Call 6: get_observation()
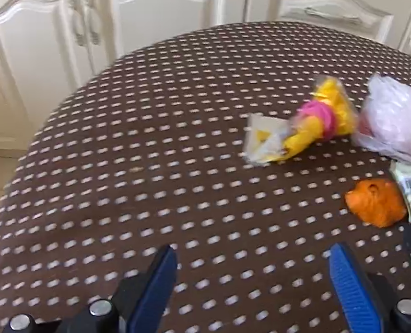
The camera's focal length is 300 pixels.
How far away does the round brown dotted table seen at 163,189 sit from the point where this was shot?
Roughly 18.0cm

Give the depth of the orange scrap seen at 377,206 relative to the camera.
Roughly 15.9cm

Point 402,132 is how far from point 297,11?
Roughly 53.9cm

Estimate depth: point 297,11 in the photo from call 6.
Roughly 58.3cm

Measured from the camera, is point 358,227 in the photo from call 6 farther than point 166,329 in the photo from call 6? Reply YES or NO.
YES

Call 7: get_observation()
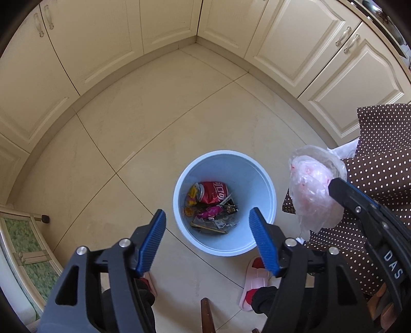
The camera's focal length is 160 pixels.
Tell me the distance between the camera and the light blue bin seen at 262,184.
Roughly 39.0cm

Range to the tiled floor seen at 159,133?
Roughly 64.2cm

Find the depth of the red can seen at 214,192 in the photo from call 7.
Roughly 54.7cm

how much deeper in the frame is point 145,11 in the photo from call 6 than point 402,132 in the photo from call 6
Roughly 46.0cm

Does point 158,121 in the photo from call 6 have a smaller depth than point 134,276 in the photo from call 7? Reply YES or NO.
NO

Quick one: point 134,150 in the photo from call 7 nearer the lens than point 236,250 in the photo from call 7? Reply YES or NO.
NO

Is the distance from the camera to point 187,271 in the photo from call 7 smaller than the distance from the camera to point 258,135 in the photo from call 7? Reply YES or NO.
YES

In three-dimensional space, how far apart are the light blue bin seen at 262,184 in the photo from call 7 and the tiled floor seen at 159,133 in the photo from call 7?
Roughly 47.0cm

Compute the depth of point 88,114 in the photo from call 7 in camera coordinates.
Roughly 60.9cm

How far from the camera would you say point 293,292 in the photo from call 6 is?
Roughly 13.7cm

